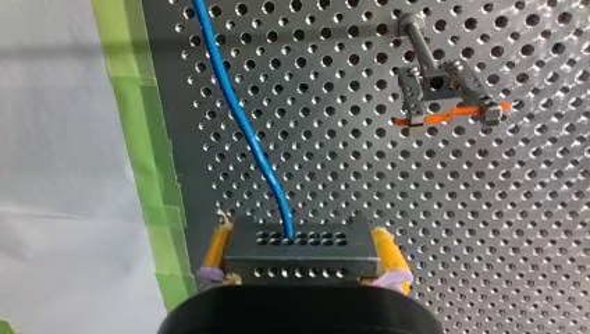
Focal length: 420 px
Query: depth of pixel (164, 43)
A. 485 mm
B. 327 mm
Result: B. 327 mm
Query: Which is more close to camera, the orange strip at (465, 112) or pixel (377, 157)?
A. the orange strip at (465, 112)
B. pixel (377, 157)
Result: A. the orange strip at (465, 112)
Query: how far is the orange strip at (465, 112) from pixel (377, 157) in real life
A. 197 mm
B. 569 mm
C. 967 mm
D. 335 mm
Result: A. 197 mm
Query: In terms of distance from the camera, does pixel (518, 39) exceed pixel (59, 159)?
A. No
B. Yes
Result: A. No
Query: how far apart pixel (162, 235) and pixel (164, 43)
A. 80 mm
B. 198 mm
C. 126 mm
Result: B. 198 mm
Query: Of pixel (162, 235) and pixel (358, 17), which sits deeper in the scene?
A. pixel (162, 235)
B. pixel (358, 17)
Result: A. pixel (162, 235)
